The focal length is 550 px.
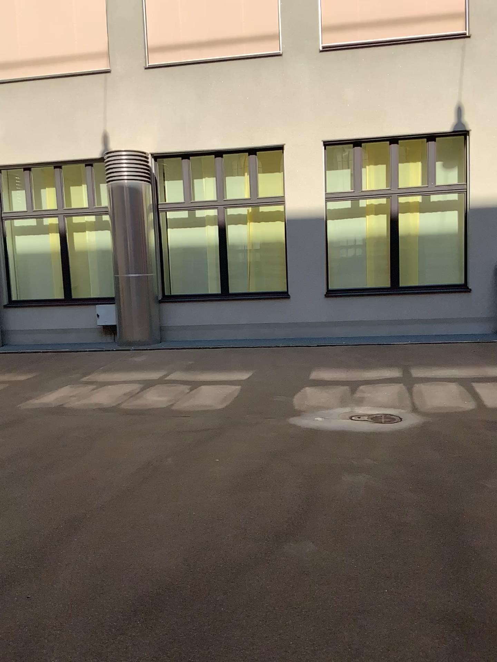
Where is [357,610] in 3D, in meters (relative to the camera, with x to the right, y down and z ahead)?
(0.44, 1.16, 2.27)

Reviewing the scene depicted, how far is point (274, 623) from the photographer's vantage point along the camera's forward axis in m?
2.19

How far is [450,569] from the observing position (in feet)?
8.40

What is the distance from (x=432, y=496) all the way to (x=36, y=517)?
2.42 m

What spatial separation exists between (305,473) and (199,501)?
86 centimetres

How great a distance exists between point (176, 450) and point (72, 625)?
234cm

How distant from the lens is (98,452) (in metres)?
4.54

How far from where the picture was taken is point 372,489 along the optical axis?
3.59 meters

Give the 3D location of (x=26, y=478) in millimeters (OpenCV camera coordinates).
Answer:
(-1620, 1083, 4000)

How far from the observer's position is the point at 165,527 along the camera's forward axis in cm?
310

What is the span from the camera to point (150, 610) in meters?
2.32

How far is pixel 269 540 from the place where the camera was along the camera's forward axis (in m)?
2.90

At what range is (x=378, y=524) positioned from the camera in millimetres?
3053

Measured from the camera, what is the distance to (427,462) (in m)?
4.01

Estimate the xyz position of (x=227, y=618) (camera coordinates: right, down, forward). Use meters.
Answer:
(-0.09, 1.17, 2.24)
